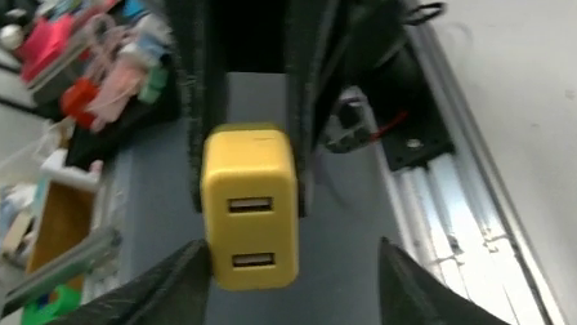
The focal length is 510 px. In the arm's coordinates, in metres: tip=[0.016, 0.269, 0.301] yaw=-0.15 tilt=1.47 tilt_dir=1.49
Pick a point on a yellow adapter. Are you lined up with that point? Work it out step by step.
Yellow adapter: pixel (250, 181)
Where the gripper would land if lowered straight down: (292, 251)
Offset right in the image: about 0.004 m
Offset up in the image: about 0.010 m
Image right, in the arm's axes = (cos(yaw), sin(yaw)) = (cos(-0.15), sin(-0.15)) = (0.989, -0.149)
Image up, in the arm's axes = (-sin(yaw), cos(yaw)) = (0.149, 0.989)
Move = offset right * image right + offset up * image up = 0.004 * (0.989, -0.149) + 0.010 * (0.149, 0.989) = (0.005, 0.009) m
Target = tip + move = (0.016, 0.269) + (0.005, 0.009) = (0.021, 0.278) m
Distance to move = sqrt(0.005^2 + 0.009^2) = 0.010 m
Lined up (within 0.02 m)? 0.010 < 0.02, so yes
